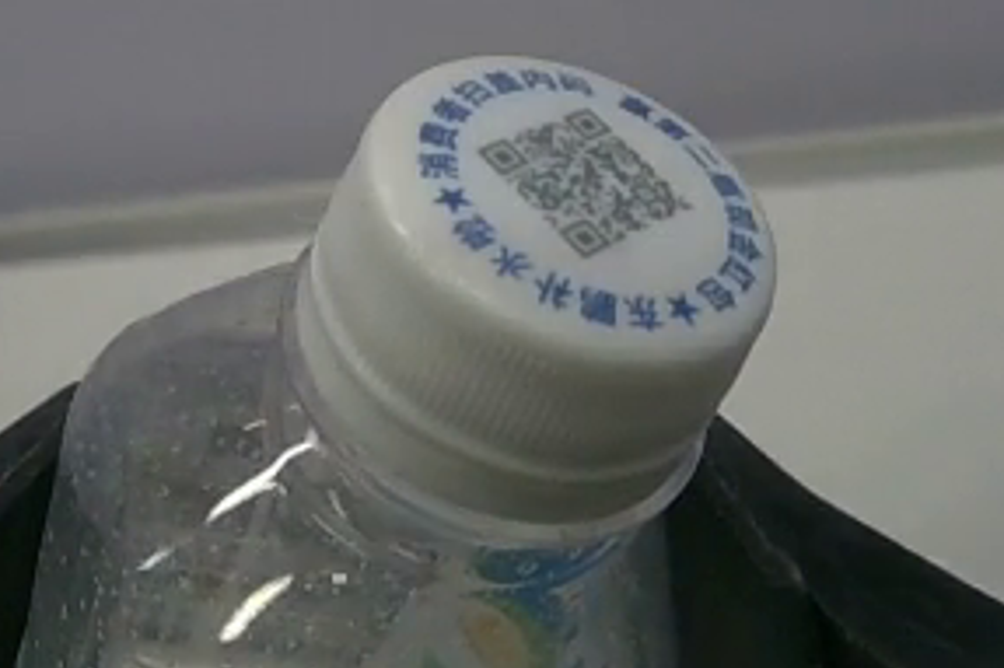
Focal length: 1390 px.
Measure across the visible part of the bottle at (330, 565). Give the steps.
True size ≈ 5.2 cm
Opposite edges: (51, 509), (671, 635)
Size in pixels = √((671 - 51)² + (635 - 509)²) = 633 px
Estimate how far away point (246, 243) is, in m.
0.796
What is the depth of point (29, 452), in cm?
12.1
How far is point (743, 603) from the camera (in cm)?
9.2
